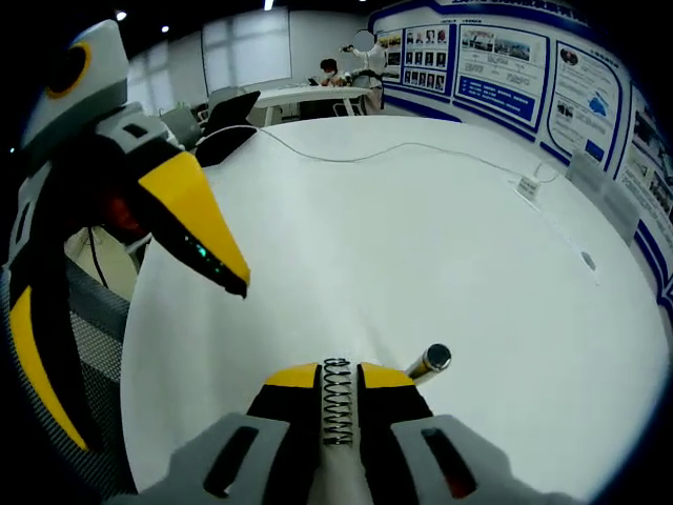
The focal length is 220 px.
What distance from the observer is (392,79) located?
2748 mm

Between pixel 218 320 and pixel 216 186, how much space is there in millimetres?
230

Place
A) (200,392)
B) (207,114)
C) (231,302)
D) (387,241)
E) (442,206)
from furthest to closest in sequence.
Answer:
(207,114) > (442,206) > (387,241) > (231,302) > (200,392)

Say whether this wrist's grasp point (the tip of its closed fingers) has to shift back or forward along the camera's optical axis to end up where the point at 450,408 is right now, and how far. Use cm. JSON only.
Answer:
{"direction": "back", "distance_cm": 2.5}

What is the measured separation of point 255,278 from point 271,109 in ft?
6.193

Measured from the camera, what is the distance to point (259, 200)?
246 mm

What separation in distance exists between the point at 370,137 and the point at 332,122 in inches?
6.73

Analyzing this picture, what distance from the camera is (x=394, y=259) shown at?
0.183 meters

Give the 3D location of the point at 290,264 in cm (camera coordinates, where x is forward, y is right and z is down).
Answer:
(17.9, -4.1, 0.4)

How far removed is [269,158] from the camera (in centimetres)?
34.0

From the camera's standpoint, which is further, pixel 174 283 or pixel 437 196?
pixel 437 196

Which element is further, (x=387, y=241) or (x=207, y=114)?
(x=207, y=114)

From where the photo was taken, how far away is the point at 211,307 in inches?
5.84

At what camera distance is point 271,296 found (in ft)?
0.518

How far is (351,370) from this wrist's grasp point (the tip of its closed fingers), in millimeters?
7

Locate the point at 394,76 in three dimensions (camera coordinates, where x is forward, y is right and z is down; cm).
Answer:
(266.0, 89.8, -305.0)

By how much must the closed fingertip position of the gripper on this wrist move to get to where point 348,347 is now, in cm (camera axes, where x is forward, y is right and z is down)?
(0.7, 0.1, -0.6)

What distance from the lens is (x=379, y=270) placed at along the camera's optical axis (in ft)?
0.571

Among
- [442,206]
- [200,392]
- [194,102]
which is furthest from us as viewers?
[194,102]

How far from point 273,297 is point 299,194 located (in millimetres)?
143

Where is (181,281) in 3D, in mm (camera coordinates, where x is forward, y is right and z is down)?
(164, -146, 20)

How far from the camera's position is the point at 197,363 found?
4.62 inches

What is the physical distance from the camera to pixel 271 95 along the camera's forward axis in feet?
5.108

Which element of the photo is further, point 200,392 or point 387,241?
point 387,241

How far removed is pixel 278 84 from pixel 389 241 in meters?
4.458

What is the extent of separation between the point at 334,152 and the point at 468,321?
0.328 meters

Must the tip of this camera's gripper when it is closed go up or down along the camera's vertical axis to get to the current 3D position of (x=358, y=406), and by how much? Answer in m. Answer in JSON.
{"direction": "down", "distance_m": 0.018}
